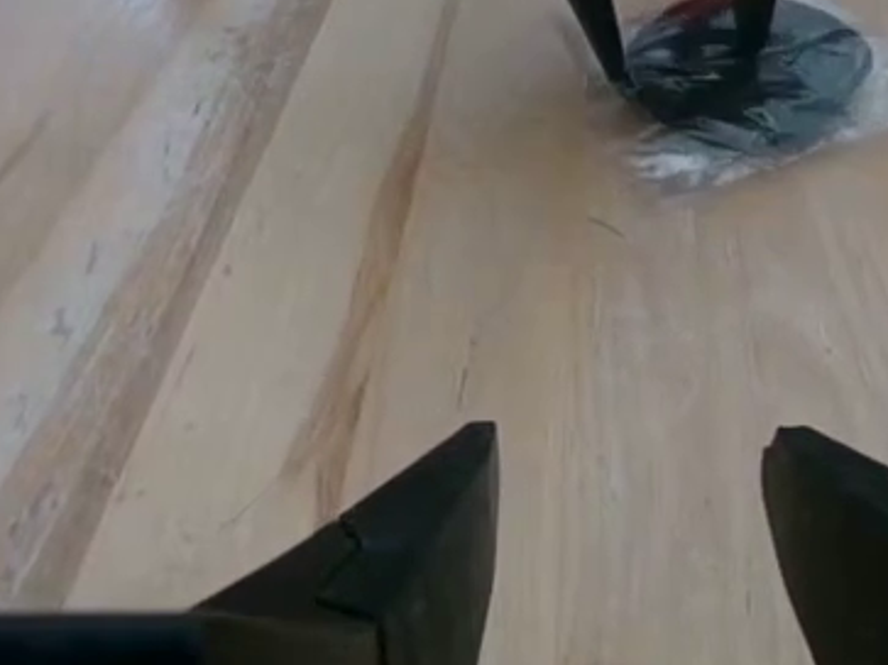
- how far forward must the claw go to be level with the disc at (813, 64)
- 20.0 cm
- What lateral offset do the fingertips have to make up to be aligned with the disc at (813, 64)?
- right 8.2 cm
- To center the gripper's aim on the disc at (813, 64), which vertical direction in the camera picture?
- up
